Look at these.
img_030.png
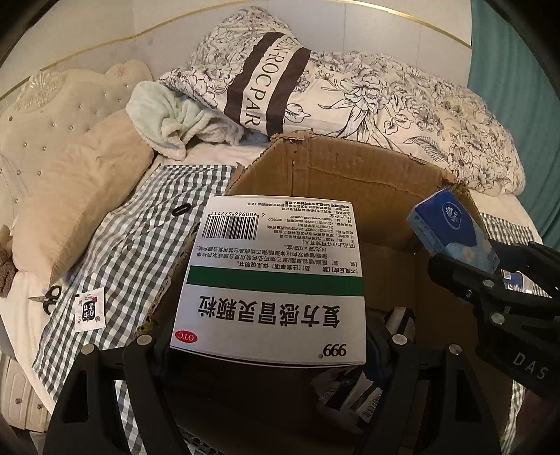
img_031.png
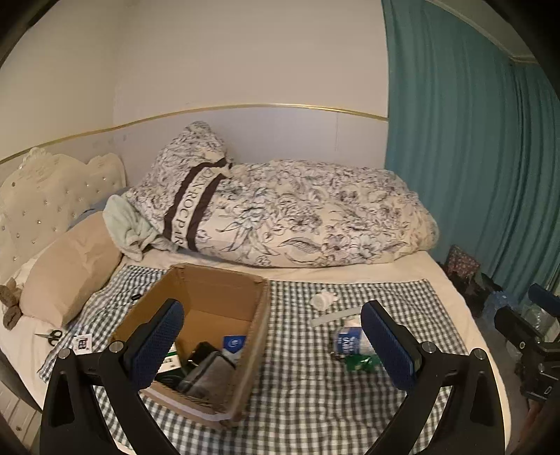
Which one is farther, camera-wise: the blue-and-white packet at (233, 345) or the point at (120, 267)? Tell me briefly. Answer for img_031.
The point at (120, 267) is deeper.

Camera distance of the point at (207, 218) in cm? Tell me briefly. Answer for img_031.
Around 66.4 centimetres.

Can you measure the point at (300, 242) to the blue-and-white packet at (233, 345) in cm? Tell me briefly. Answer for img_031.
My estimate is 37.6 centimetres.

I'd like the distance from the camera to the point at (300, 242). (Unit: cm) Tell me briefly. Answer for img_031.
About 67.1 centimetres from the camera.

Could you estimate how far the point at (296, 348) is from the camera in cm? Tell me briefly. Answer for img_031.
About 44.0 centimetres.

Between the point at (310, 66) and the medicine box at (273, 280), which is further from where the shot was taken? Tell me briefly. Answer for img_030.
The point at (310, 66), I'd say.

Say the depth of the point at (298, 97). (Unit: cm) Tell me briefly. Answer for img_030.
I'd say 36.3 centimetres.

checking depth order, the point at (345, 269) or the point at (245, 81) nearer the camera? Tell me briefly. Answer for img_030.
the point at (345, 269)

